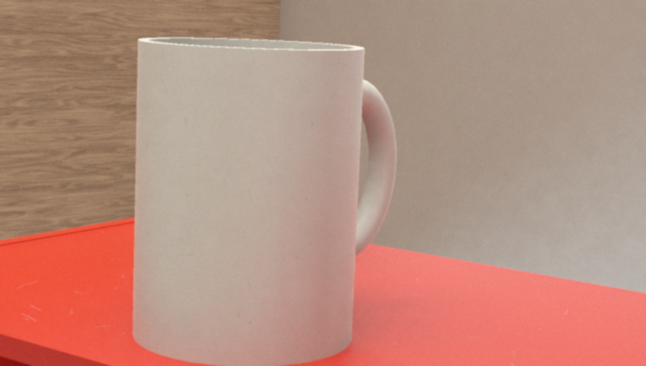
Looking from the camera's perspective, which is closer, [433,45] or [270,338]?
[270,338]

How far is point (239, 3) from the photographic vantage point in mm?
4017

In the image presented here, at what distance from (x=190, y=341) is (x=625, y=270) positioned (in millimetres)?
2995

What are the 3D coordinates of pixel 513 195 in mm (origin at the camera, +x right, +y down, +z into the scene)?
(536, 35, 3485)

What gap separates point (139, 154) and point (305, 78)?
59 millimetres

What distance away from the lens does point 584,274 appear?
332.8cm

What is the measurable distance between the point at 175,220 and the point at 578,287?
18.8 cm

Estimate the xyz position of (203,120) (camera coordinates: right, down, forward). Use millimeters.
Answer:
(-34, -18, 352)

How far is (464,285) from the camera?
475 mm

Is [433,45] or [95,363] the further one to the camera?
[433,45]

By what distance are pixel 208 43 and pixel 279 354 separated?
109 millimetres

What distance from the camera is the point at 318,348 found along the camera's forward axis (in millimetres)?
370

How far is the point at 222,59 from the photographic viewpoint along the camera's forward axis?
13.69 inches

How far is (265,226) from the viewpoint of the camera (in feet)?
1.165

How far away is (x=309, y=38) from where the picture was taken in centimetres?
404.8

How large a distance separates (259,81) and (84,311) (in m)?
0.116

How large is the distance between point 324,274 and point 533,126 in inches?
122.37

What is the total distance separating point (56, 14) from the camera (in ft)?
11.684

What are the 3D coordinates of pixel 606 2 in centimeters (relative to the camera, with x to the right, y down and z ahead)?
(73.8, -46.9, 321.5)

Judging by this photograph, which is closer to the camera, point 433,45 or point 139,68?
point 139,68

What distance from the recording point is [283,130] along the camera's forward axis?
0.352 meters
